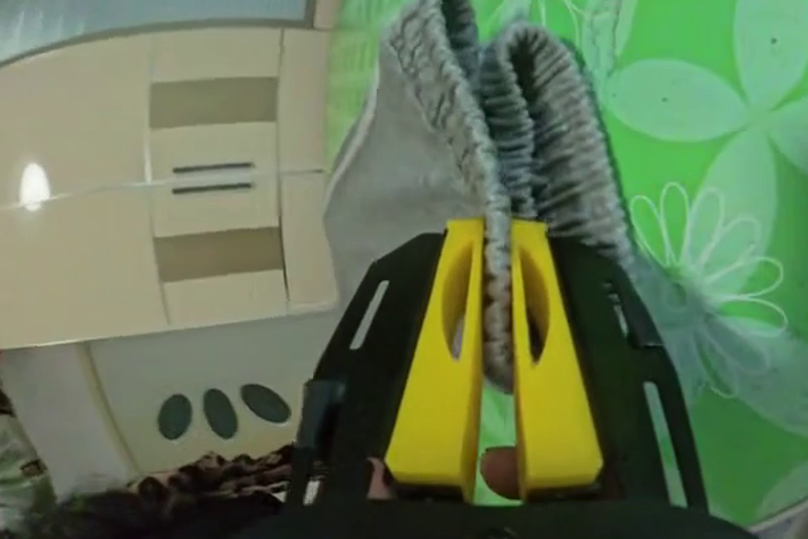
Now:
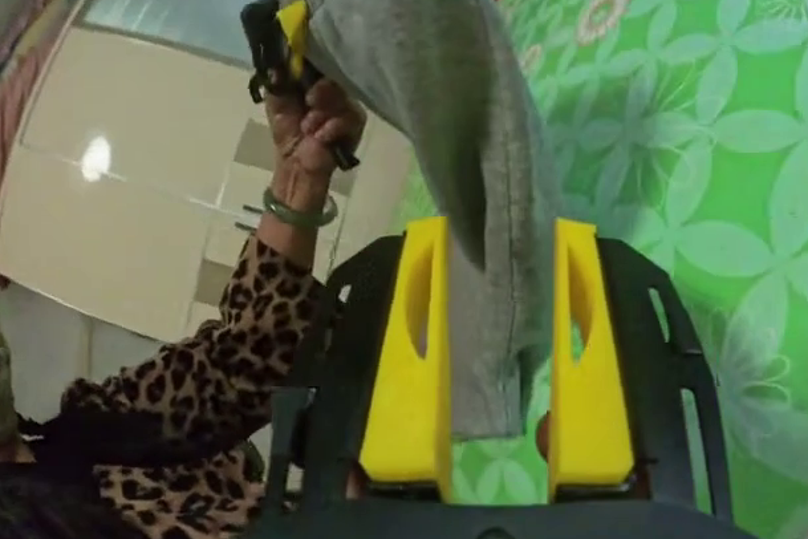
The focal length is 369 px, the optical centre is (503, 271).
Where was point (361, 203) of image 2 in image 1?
[291, 126]
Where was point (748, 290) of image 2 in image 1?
[714, 157]
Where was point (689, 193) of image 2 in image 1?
[612, 25]
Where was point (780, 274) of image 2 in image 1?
[761, 133]
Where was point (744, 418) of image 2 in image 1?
[721, 344]
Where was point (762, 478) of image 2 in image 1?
[749, 424]
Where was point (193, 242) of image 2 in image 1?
[140, 226]
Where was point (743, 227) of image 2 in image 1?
[696, 65]
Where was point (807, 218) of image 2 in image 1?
[795, 44]
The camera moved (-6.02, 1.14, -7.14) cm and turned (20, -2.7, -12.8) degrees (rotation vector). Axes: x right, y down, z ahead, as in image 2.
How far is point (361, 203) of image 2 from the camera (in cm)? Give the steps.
Match in image 1: (291, 126)
Lens distortion: too large to triangulate
Depth by eye ~ 153.9 cm
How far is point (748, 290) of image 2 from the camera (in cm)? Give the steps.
Match in image 1: (714, 157)
Lens distortion: too large to triangulate
Depth by eye ~ 21.4 cm
